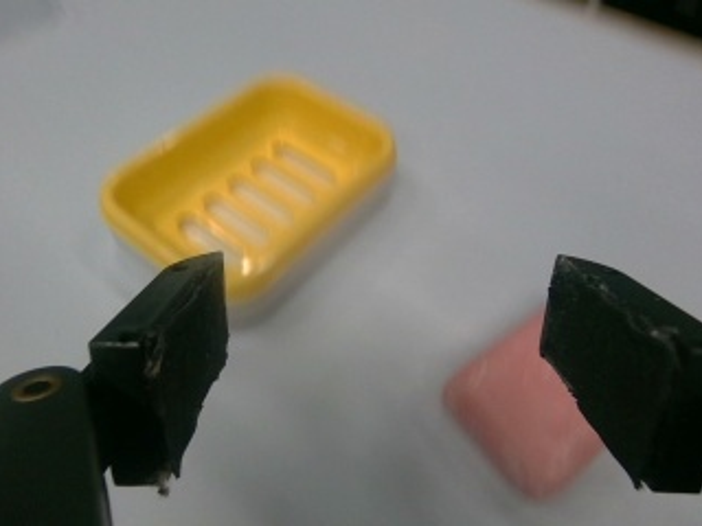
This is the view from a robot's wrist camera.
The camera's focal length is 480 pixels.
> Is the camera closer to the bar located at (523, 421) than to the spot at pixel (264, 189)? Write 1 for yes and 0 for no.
1
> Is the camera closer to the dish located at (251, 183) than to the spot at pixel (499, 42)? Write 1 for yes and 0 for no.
1
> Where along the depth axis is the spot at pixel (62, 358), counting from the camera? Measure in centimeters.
Close to 20.0 cm.
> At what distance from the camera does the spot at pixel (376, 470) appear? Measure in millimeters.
Approximately 187 mm.
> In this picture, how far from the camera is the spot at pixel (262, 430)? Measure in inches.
7.5 in or so.
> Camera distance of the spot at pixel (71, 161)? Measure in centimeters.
Its depth is about 26.5 cm.
